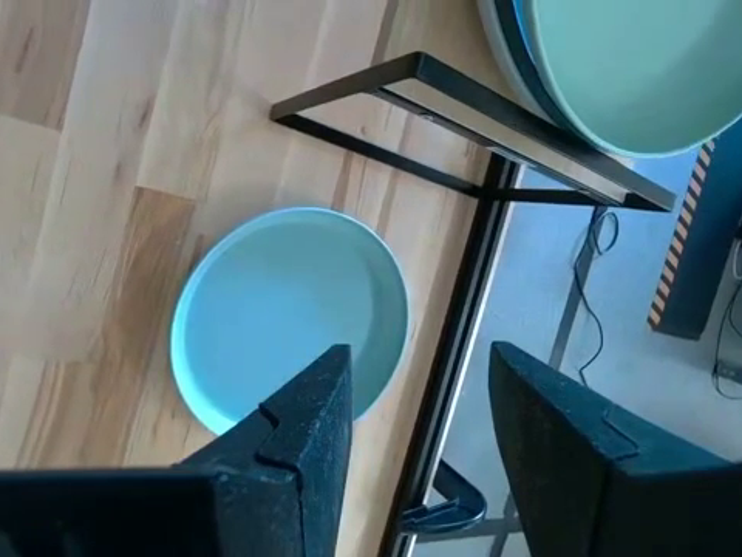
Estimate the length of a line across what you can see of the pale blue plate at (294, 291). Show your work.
Real span: about 18.3 cm
Opposite edges: (173, 331), (407, 302)
Span in the image = sqrt((407 - 173)^2 + (331 - 302)^2) = 236 px
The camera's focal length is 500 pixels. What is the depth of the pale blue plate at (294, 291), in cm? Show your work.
Distance = focal length * real span / span in the image = 500 * 18.3 / 236 = 38.8 cm
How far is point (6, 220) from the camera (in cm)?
28.4
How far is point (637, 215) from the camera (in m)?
2.019
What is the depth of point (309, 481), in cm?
6.2
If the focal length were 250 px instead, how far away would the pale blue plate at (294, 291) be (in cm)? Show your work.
Distance = focal length * real span / span in the image = 250 * 18.3 / 236 = 19.4 cm
